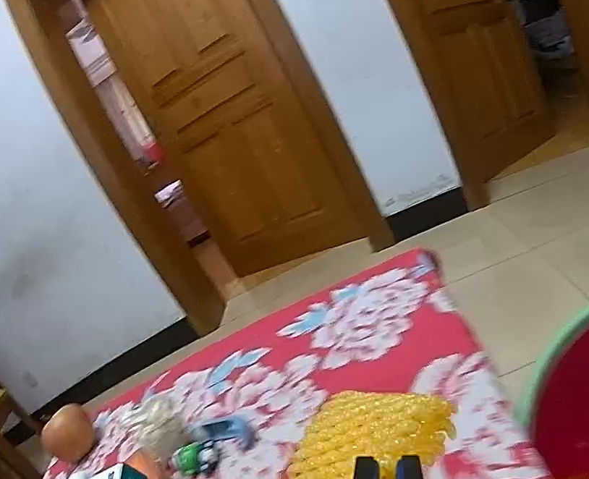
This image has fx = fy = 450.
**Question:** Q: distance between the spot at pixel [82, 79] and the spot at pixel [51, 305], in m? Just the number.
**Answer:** 1.074

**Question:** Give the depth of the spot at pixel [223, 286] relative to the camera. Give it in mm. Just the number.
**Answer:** 2471

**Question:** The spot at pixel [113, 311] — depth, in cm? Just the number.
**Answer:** 200.9

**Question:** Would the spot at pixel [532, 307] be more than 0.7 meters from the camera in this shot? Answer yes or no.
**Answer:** Yes

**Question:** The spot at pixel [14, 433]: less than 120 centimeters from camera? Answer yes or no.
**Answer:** No

